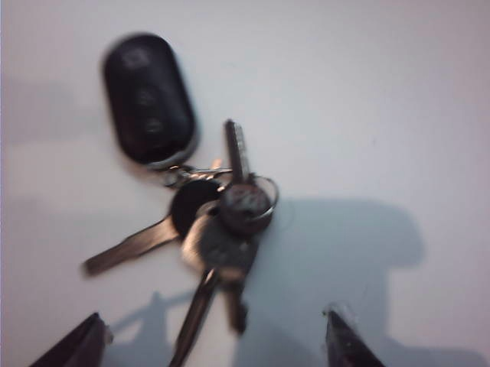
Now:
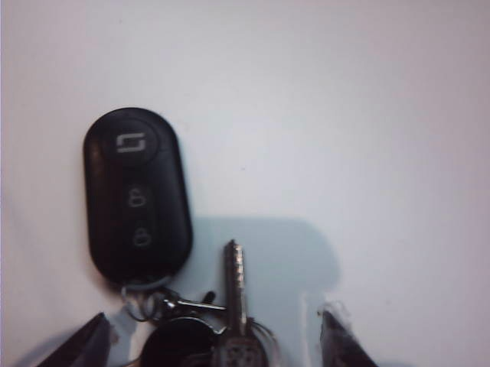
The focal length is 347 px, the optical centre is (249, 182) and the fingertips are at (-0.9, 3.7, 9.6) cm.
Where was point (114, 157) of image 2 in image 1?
[122, 71]
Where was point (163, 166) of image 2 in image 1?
[162, 71]
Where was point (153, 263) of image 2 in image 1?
[165, 142]
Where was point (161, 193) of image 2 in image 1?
[163, 90]
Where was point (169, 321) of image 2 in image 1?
[186, 184]
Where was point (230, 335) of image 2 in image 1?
[234, 182]
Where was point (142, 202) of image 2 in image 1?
[149, 100]
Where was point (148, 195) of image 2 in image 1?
[154, 94]
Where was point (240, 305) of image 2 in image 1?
[240, 162]
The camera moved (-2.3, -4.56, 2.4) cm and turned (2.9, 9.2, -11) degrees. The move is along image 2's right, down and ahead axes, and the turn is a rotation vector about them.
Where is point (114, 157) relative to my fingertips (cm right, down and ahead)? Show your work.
Same point in image 1: (122, 71)
Lens distortion: small
With the camera's turn undone = (122, 71) rotated by (-2.9, -9.2, 11) degrees = (81, 54)
Disparity in y = 54 - 157 = -103 px
Pixels from centre = 54 - 182 = -128 px
Depth = (focal length × move down - pixels from centre × move ahead) / disparity = (347 × (-4.56) - (-128) × 2.4) / (-103) = (-1582.32 - (-307.2)) / (-103) = -1275.12 / (-103) = 12.4 cm
Right of the camera = (x - centre x) × depth / focal length = (114 - 249) × 12.4 / 347 = -4.8 cm
Down from the camera = (y - centre y) × depth / focal length = (157 - 182) × 12.4 / 347 = -0.9 cm
From the fingertips = (right, down, depth) - fingertips = (-4.8, -0.9, 12.4) - (-0.9, 3.7, 9.6) = (-3.9, -4.6, 2.8) cm
Is that point where the fingertips would close? no
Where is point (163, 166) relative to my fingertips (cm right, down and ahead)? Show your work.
Same point in image 1: (162, 71)
Lens distortion: small
With the camera's turn undone = (162, 71) rotated by (-2.9, -9.2, 11) degrees = (125, 65)
Disparity in y = 65 - 166 = -101 px
Pixels from centre = 65 - 182 = -117 px
Depth = (focal length × move down - pixels from centre × move ahead) / disparity = (347 × (-4.56) - (-117) × 2.4) / (-101) = (-1582.32 - (-280.8)) / (-101) = -1301.52 / (-101) = 12.9 cm
Right of the camera = (x - centre x) × depth / focal length = (163 - 249) × 12.9 / 347 = -3.2 cm
Down from the camera = (y - centre y) × depth / focal length = (166 - 182) × 12.9 / 347 = -0.6 cm
From the fingertips = (right, down, depth) - fingertips = (-3.2, -0.6, 12.9) - (-0.9, 3.7, 9.6) = (-2.3, -4.3, 3.3) cm
Is that point where the fingertips would close? no
